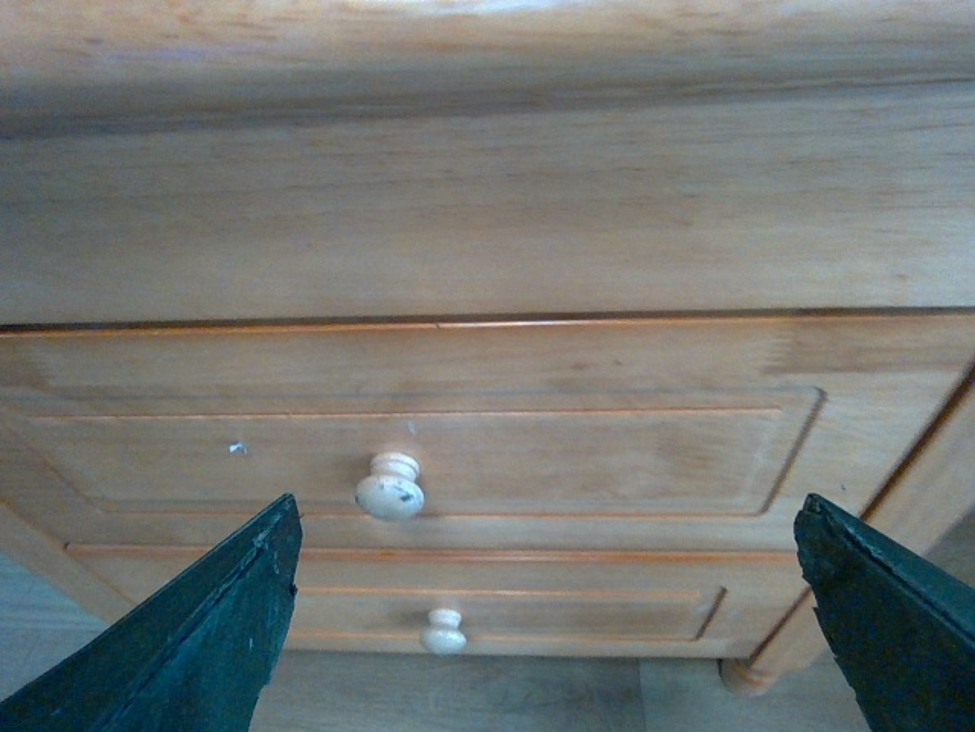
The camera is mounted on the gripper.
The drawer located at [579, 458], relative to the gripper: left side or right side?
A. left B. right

B. right

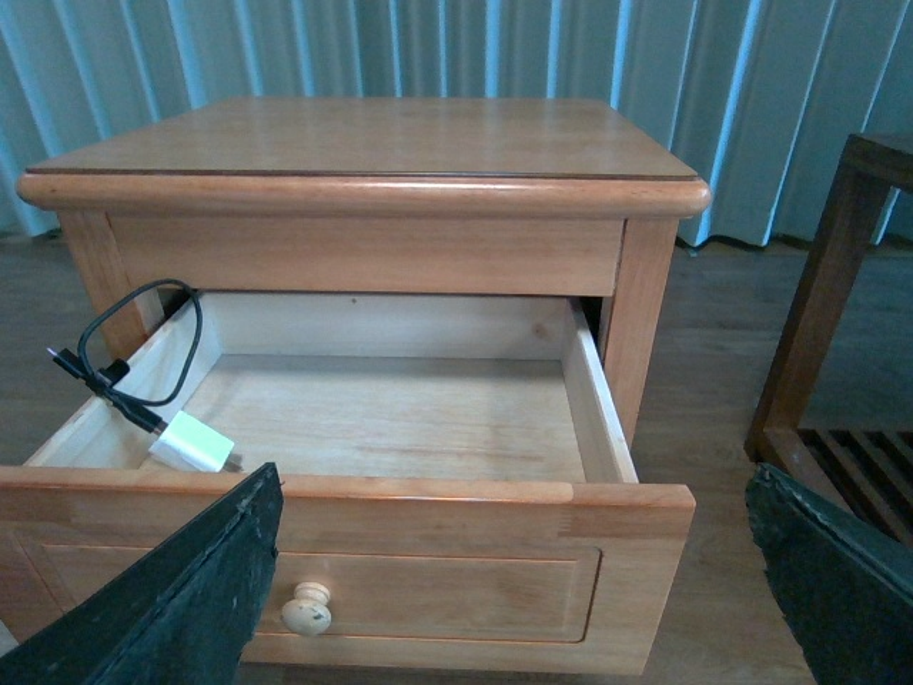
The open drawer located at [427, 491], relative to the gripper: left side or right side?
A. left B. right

A. left

